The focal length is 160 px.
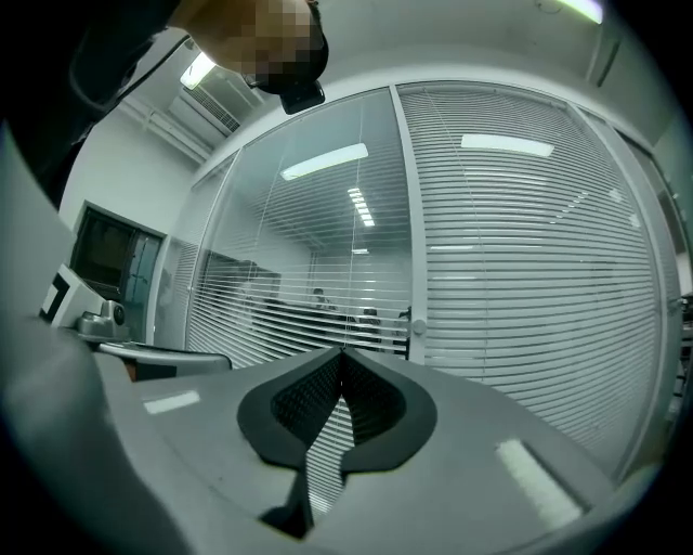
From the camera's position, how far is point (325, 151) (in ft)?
1.950

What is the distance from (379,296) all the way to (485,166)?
1.661 ft

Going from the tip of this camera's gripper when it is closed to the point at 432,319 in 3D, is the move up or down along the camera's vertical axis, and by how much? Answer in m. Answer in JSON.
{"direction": "down", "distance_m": 0.051}

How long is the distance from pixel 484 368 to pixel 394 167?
0.608 m

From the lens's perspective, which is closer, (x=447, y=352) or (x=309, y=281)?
(x=447, y=352)

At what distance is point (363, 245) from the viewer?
0.450m

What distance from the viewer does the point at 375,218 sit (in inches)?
17.86

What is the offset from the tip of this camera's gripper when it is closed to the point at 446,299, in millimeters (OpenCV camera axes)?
(236, 6, 237)

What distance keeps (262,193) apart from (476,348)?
38.01 inches

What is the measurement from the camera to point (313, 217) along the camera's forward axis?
0.536 m

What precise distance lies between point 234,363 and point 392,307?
0.651 metres

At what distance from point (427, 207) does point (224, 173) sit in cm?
136.3

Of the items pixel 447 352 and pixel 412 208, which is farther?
pixel 412 208

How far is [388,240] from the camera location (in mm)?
427

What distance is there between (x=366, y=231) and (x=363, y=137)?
43.2cm

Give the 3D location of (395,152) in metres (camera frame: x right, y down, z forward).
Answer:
(0.164, -0.416, 0.472)

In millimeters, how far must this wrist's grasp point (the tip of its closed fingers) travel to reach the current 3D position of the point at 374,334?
311

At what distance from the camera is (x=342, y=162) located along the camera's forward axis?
0.546 m

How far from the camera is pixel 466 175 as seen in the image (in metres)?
0.370

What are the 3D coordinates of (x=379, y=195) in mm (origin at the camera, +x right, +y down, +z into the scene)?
(96, -238, 463)

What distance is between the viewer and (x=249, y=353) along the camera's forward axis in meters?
0.513

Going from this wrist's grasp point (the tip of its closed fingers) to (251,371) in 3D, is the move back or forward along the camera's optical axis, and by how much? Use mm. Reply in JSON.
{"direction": "back", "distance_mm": 41}

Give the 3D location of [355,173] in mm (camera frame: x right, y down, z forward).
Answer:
(28, -345, 512)

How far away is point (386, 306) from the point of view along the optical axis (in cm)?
39.7

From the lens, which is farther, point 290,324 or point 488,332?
point 290,324
